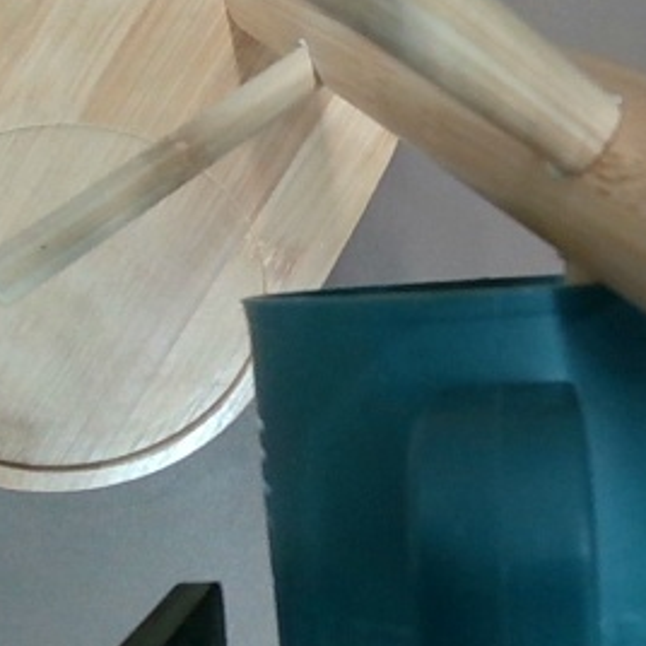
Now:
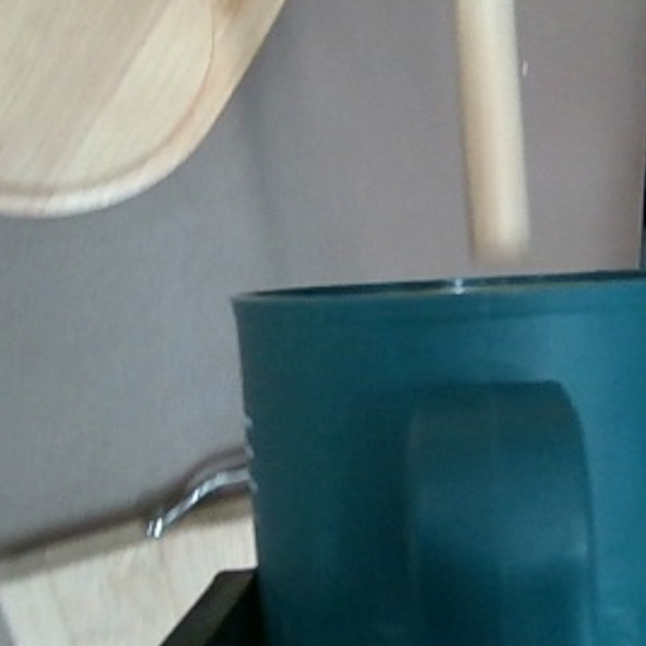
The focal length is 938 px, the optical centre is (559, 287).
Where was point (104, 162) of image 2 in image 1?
[152, 432]
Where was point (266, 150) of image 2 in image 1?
hidden
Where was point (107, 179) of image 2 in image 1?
[154, 448]
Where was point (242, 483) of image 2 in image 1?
out of view
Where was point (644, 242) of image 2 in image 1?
out of view
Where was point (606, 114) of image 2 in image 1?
out of view
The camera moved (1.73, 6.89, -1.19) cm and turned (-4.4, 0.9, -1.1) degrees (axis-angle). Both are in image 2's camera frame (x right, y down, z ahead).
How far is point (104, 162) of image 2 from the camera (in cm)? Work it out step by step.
Match in image 1: (152, 432)
Lens distortion: small
Without the rotation = (152, 432) rotated by (4.4, -0.9, 1.1) degrees = (136, 352)
Disparity in y = 352 − 162 = 190 px
Pixels from centre = 352 − 287 = 65 px
Depth = (focal length × move down − pixels from centre × move ahead) ÷ disparity = (938 × 6.89 − 65 × (-1.19)) ÷ 190 = (6462.82 − (-77.35)) ÷ 190 = 6540.17 ÷ 190 = 34.4 cm
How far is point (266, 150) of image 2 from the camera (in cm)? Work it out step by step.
Match in image 1: hidden, so can't triangulate
Depth by eye ≈ 37.9 cm
